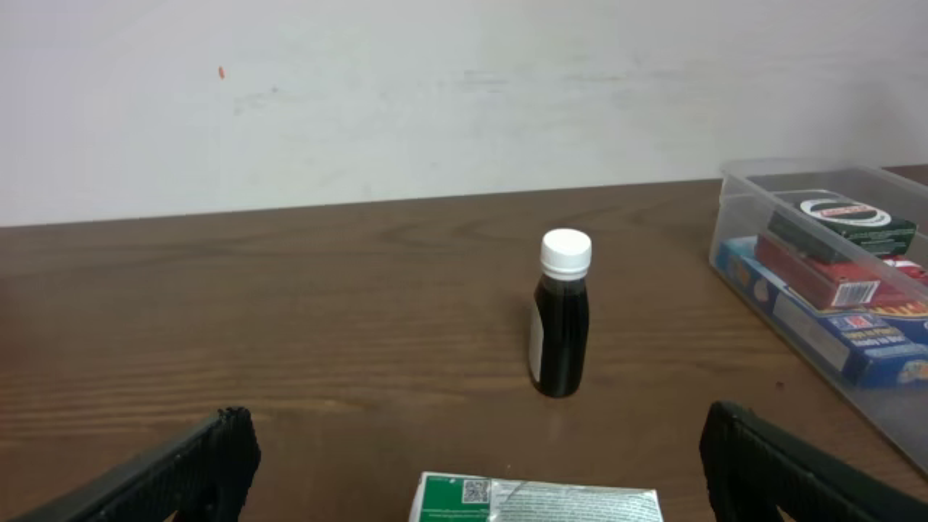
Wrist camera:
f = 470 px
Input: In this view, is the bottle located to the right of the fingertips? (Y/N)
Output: Y
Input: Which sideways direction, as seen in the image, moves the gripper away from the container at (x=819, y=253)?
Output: left
